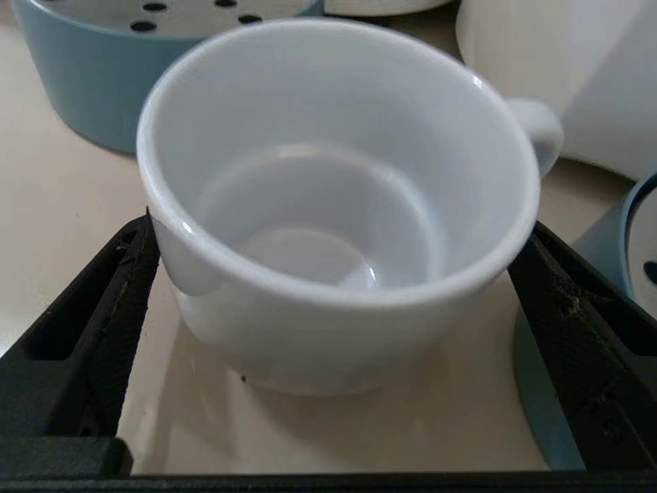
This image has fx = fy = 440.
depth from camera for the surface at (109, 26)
145 mm
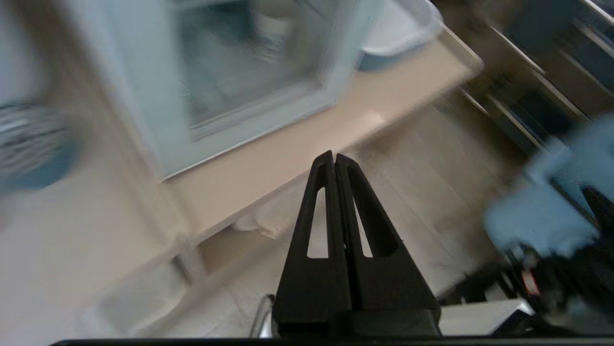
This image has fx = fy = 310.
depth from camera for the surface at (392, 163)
1757 mm
